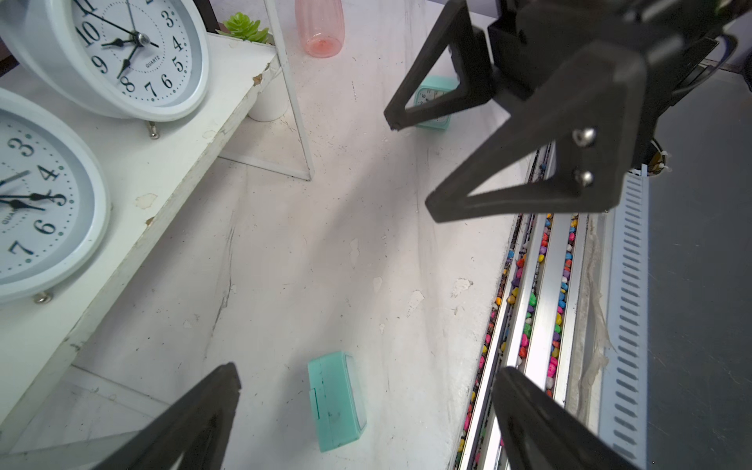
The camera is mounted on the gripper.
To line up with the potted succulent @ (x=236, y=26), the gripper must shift left.
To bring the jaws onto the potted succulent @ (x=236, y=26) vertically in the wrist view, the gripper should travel 6.2 inches up.
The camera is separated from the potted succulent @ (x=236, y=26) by 13.3 inches.
